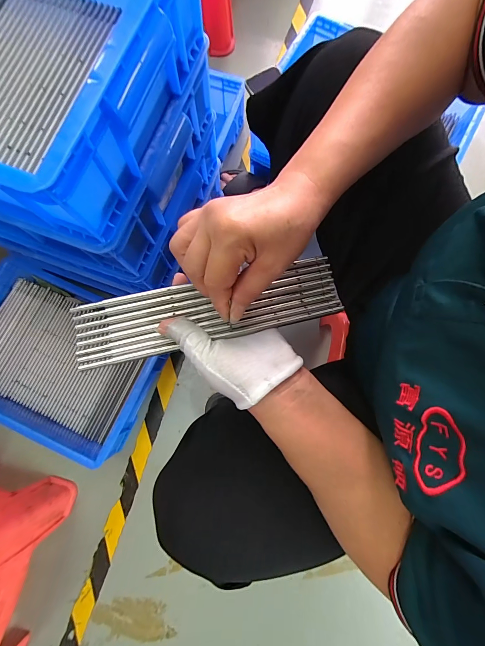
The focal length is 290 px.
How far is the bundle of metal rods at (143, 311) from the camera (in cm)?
28.0
